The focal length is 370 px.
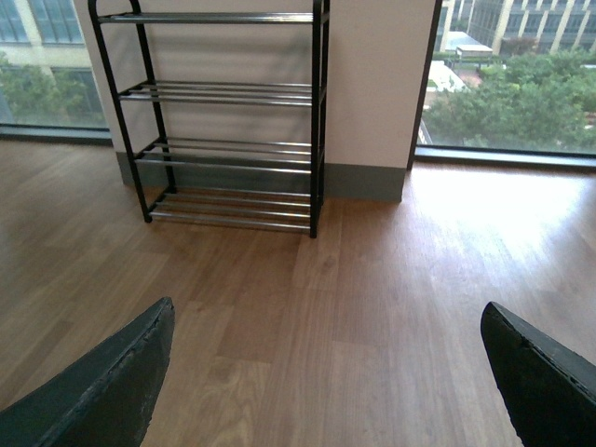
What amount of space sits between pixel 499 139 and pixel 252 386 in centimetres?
131.5

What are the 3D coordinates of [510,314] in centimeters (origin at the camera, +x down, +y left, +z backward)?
(2.1, -5.3, -9.1)

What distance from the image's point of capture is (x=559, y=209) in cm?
113.6

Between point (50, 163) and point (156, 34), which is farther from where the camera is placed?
point (50, 163)

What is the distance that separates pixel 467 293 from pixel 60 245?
3.392ft

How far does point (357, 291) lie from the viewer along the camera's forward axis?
84.5 cm

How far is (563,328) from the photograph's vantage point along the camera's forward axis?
750mm

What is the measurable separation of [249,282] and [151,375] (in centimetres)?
79.3

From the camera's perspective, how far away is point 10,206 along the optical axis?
3.754ft

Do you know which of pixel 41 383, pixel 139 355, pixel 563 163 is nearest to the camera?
pixel 139 355

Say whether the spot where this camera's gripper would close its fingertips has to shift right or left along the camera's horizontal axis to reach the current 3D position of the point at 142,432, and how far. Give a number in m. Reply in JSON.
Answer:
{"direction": "left", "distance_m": 0.043}

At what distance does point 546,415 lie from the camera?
0.249 ft

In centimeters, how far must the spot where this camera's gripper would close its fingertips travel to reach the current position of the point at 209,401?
60.7

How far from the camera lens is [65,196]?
3.922 feet

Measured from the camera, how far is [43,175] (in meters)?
1.314

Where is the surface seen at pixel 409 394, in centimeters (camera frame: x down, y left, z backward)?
(28.5, -19.0, -63.1)

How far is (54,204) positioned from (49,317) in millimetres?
514

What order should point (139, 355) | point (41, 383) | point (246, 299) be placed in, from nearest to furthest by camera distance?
point (139, 355) → point (41, 383) → point (246, 299)

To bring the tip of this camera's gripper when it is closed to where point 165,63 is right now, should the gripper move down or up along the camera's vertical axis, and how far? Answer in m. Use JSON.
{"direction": "up", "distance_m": 0.482}

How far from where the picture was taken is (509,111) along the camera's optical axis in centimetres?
136.0

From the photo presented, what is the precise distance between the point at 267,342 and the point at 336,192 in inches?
23.89

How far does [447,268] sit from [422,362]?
30.7 cm

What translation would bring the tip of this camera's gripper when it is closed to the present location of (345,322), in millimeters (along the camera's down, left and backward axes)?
(173, -90, -666)

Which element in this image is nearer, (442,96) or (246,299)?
(246,299)

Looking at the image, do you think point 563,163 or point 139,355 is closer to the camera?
point 139,355

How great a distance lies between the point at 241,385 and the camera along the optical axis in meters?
0.648

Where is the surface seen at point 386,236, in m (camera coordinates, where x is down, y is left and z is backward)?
(0.022, -0.241, -1.022)
